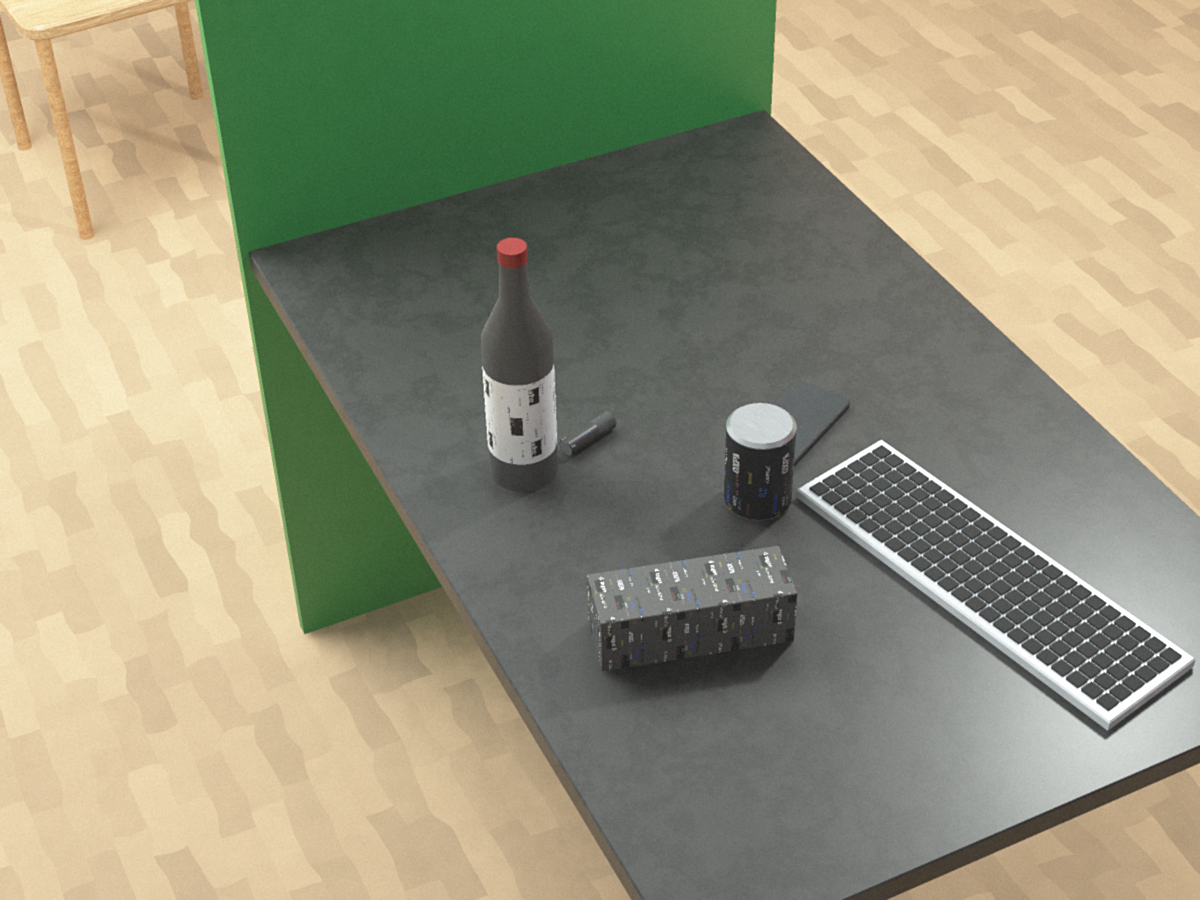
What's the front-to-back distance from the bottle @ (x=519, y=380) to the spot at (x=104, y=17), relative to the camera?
1.5 m
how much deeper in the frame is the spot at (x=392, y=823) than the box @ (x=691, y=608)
0.8 m
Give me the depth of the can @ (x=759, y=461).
2.0 m
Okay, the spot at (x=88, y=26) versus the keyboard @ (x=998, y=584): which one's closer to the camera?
the keyboard @ (x=998, y=584)
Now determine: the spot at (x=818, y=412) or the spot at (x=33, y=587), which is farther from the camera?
the spot at (x=33, y=587)
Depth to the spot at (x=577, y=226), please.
2.5 m
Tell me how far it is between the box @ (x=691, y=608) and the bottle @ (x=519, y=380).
0.3 m
